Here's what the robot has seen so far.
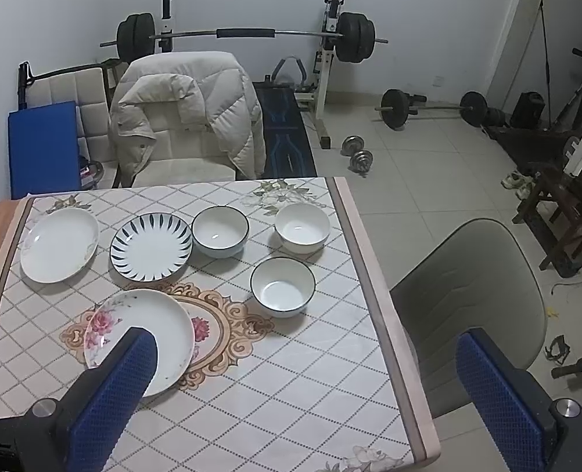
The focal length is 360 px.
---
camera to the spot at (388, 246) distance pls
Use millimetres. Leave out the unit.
1643
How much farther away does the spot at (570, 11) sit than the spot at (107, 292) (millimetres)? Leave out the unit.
1173
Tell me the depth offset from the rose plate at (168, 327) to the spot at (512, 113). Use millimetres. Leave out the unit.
2002
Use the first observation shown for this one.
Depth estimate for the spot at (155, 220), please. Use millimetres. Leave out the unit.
731
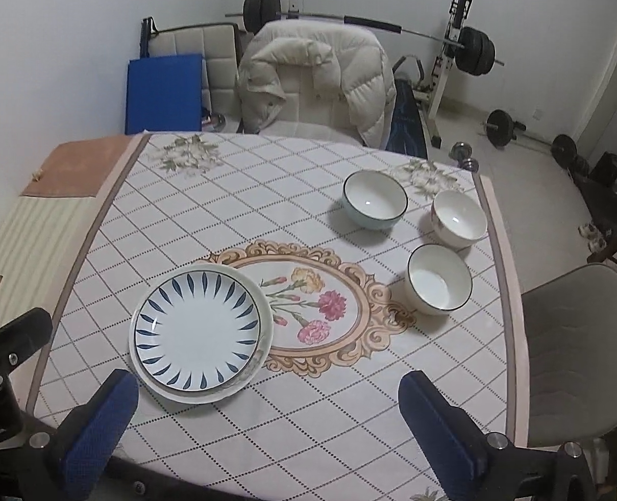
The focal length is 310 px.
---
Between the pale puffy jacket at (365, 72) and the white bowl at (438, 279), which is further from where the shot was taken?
pale puffy jacket
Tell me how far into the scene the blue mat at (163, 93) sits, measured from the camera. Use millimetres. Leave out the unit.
957
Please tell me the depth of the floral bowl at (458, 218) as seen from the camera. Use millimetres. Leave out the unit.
553
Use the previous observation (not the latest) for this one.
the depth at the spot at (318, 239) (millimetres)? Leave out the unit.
736
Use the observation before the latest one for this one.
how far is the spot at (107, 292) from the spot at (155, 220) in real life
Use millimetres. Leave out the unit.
191
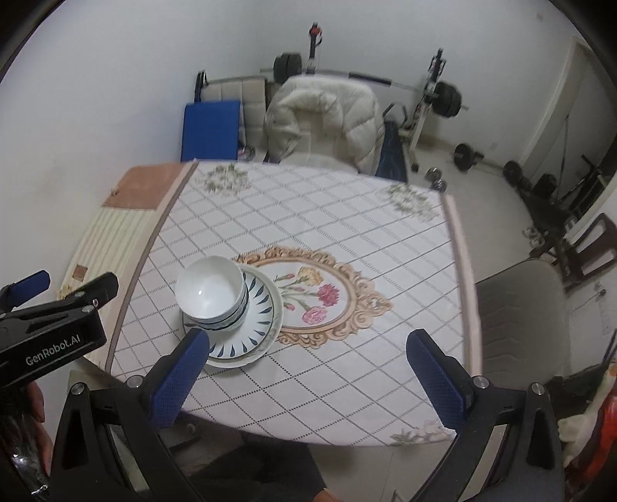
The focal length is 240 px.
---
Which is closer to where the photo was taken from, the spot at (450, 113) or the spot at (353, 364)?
spot at (353, 364)
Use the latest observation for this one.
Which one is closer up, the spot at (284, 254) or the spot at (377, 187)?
spot at (284, 254)
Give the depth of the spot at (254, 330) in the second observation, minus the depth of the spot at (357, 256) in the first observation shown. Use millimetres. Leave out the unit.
-332
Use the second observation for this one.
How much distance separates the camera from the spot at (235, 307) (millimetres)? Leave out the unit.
415
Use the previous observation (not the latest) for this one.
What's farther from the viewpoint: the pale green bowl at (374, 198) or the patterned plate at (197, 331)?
pale green bowl
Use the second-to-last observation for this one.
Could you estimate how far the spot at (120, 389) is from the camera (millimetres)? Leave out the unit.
90
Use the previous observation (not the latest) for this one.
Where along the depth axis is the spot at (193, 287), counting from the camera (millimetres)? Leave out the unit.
426
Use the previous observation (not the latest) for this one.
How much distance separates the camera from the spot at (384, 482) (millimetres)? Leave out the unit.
322
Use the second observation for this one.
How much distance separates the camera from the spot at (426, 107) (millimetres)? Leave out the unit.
1936
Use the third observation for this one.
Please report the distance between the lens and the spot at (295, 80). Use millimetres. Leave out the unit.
840
